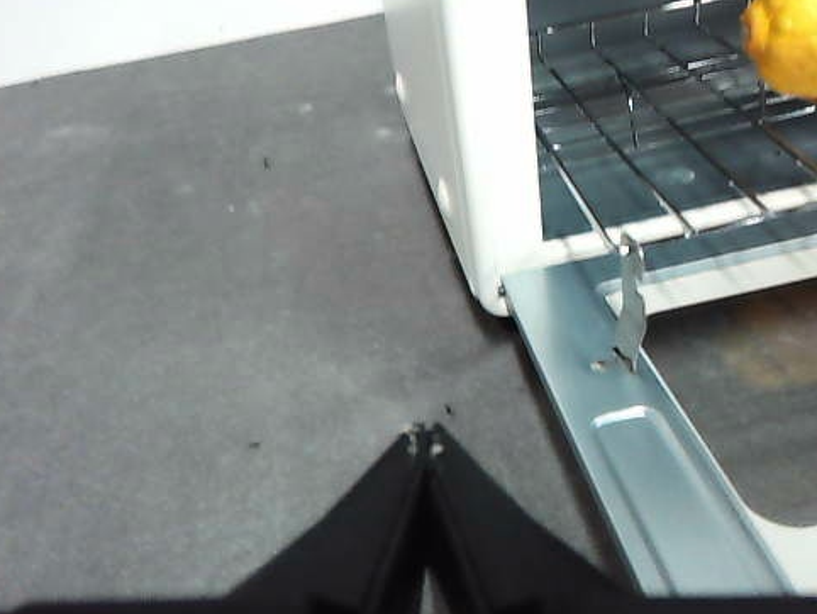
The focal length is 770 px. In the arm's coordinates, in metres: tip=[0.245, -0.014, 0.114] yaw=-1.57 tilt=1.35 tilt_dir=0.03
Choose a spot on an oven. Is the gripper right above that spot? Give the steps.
Oven: pixel (624, 182)
Spot straight below the gripper: below the picture
Gap right in the picture ≈ 0.087 m
Gap up in the picture ≈ 0.258 m
Picture right, in the arm's axes = (cos(yaw), sin(yaw)) = (cos(-1.57), sin(-1.57)) = (0.001, -1.000)
Picture up, in the arm's axes = (-sin(yaw), cos(yaw)) = (1.000, 0.001)
Move = gap right × picture right + gap up × picture up = 0.087 × (0.001, -1.000) + 0.258 × (1.000, 0.001) = (0.258, -0.087) m
Target = tip + move = (0.245, -0.014) + (0.258, -0.087) = (0.503, -0.101) m
Length of the move = √(0.258² + (-0.087)²) = 0.272 m
Lined up (within 0.02 m)? 0.272 ≥ 0.02, so no
